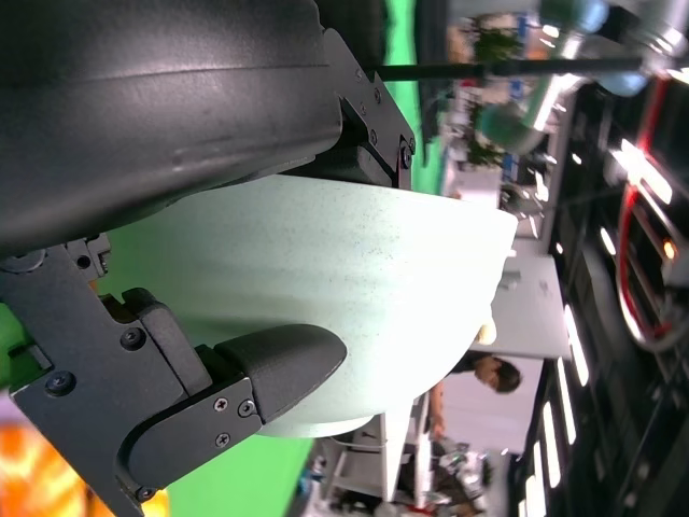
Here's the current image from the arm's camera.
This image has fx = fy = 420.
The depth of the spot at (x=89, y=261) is 6.3 centimetres.
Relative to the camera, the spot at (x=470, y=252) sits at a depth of 11.0 centimetres.
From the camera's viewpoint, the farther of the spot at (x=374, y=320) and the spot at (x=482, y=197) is the spot at (x=482, y=197).
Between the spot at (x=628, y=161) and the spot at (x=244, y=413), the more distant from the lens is the spot at (x=628, y=161).
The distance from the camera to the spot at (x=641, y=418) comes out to 438.5 centimetres.
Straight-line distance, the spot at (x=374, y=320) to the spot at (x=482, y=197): 189.4 centimetres.
